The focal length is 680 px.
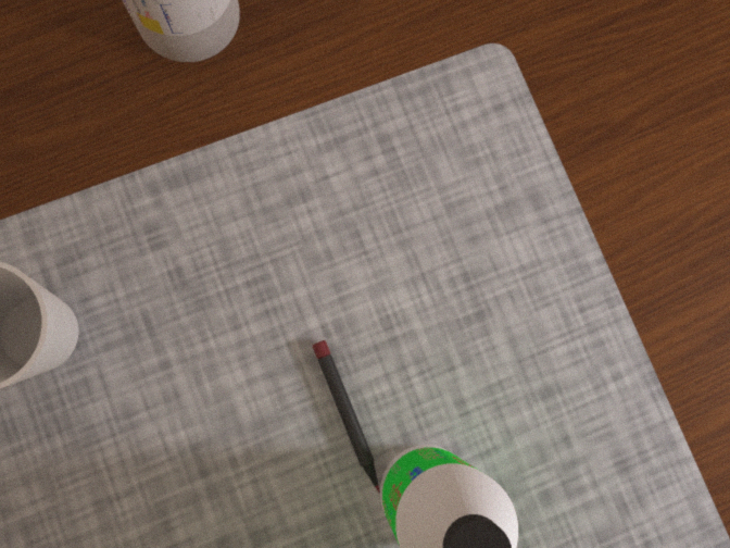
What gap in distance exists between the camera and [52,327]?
1.289 ft

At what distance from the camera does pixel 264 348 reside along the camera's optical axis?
0.470 metres

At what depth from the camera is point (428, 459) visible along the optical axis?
0.403 meters

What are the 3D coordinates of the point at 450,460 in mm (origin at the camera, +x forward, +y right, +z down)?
(390, 49, 107)

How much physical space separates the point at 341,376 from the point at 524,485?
0.479ft

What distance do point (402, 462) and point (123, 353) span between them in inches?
7.96

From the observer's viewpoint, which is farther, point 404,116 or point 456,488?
point 404,116

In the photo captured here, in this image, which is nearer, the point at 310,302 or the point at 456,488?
the point at 456,488

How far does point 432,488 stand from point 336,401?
0.408 feet

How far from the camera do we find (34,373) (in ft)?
1.327

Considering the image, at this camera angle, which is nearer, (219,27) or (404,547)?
(404,547)

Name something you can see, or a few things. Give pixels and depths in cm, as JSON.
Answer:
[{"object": "pen", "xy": [345, 410], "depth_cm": 45.8}]

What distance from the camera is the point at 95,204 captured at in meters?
0.476

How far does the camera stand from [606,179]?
505 mm

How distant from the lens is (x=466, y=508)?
334 mm

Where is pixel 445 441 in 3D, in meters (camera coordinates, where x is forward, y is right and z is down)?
(0.470, 0.056, 0.116)

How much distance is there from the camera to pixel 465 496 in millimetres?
341

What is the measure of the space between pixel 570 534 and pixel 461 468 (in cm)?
15.8
